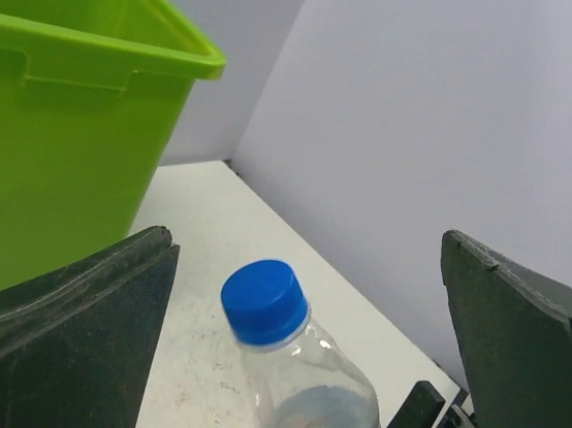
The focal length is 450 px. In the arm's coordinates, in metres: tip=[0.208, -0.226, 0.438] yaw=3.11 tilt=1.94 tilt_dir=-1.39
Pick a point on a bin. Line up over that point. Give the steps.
Bin: pixel (48, 61)
Going straight down, the gripper lands at: (277, 282)
Gap right in the image ≈ -0.189 m
Gap up in the image ≈ 0.208 m
Image right, in the arm's axes = (cos(yaw), sin(yaw)) = (cos(3.11), sin(3.11)) = (-1.000, 0.032)
Image up, in the arm's axes = (-sin(yaw), cos(yaw)) = (-0.032, -1.000)
Move = gap right * image right + gap up * image up = -0.189 * (-1.000, 0.032) + 0.208 * (-0.032, -1.000) = (0.182, -0.214) m
Target = tip + move = (0.208, -0.226) + (0.182, -0.214) = (0.390, -0.440) m
Distance to move = sqrt(0.182^2 + (-0.214)^2) = 0.281 m
Lined up before the move (within 0.02 m)? 0.281 >= 0.02, so no
